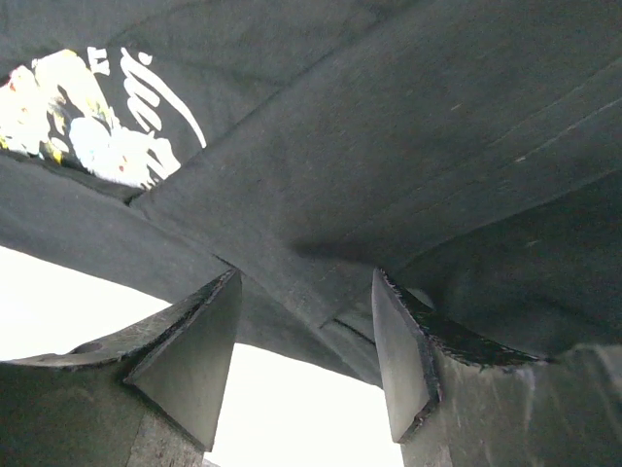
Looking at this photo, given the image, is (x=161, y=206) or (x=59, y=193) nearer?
(x=161, y=206)

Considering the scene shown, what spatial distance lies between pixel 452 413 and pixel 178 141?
160 millimetres

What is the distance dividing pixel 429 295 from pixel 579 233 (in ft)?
0.186

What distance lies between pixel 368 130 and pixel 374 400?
0.487 ft

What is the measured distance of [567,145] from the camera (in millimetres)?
101

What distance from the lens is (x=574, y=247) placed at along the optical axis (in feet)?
0.380

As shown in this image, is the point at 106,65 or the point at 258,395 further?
the point at 258,395

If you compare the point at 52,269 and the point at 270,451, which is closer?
the point at 270,451

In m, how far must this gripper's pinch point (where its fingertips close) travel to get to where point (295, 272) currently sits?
0.028

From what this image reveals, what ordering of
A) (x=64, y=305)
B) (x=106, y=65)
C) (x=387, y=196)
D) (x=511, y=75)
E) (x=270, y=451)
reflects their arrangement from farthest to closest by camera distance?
(x=64, y=305)
(x=270, y=451)
(x=106, y=65)
(x=387, y=196)
(x=511, y=75)

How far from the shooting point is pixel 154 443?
7.4cm

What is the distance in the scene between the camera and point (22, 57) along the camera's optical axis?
0.187 m

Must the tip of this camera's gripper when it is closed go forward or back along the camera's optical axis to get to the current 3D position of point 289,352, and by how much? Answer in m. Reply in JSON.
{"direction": "forward", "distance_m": 0.062}

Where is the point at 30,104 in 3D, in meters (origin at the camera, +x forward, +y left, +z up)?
(0.215, 0.164, 0.072)

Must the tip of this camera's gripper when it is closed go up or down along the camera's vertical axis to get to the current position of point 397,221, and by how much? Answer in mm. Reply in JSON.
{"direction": "up", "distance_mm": 22}

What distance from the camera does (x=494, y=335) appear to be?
0.461 ft

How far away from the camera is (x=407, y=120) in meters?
0.117

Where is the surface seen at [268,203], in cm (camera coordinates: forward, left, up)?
(16.1, 2.1, 1.2)

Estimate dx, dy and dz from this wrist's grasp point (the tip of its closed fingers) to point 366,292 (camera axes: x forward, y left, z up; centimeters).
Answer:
(1.5, -2.6, -0.8)

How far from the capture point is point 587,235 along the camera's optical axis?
113 millimetres

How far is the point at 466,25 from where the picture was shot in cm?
9.7

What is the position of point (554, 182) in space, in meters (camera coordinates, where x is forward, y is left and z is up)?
(0.108, -0.067, 0.014)

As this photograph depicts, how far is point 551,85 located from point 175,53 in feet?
0.423

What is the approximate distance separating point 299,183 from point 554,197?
3.34 inches

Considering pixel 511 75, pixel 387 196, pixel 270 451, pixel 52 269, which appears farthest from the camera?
pixel 52 269

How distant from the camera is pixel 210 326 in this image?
107mm

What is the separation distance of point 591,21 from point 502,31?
0.73 inches
